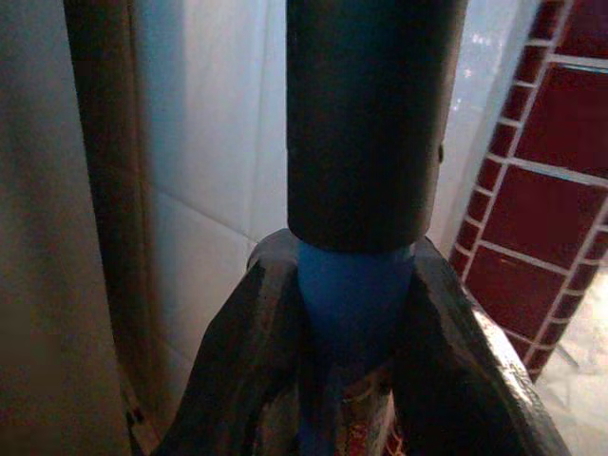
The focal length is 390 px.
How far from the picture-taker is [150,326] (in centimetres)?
52.5

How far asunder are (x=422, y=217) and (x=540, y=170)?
155mm

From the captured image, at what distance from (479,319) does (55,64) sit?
1.005 feet

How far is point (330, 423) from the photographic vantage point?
0.264 feet

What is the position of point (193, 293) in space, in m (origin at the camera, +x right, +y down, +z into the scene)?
(-0.123, 0.078, 0.430)

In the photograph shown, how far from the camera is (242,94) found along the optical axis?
11.34 inches

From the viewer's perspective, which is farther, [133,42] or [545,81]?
[133,42]

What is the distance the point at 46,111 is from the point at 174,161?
0.12m

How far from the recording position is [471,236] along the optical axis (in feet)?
0.71

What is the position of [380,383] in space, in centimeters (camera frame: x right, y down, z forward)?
(1.5, 3.2, 7.8)

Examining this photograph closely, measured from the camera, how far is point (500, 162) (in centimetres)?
19.4

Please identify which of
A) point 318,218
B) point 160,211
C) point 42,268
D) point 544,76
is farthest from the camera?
point 160,211

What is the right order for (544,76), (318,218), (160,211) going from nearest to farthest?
(318,218) → (544,76) → (160,211)

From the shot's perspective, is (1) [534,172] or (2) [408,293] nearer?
(2) [408,293]

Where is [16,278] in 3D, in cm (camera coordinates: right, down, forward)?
(-21.4, 4.2, 28.9)

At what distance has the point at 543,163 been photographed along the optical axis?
0.18 metres

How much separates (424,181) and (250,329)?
3.5 cm

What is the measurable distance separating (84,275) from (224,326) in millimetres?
327

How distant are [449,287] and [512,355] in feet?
0.04

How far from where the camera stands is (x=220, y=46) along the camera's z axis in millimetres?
287

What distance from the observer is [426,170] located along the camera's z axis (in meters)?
0.06

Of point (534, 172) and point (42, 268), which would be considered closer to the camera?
point (534, 172)

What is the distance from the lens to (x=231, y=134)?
0.31 meters
